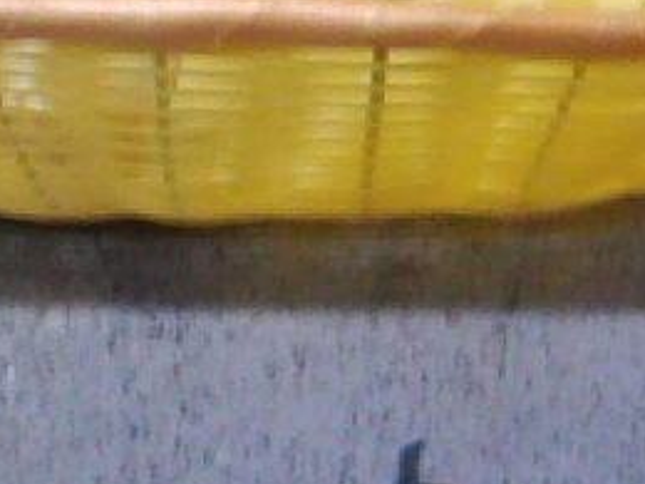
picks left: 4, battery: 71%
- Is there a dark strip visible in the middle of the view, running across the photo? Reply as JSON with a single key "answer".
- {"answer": "yes"}
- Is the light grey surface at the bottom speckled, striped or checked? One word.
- Speckled
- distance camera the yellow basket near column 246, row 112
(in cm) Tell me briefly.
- 26.3 cm.
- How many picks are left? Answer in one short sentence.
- There are 4 picks left.
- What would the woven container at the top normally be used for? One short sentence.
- It's normally used for holding or carrying small items.
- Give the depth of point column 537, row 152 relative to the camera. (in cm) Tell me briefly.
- 26.9 cm from the camera.
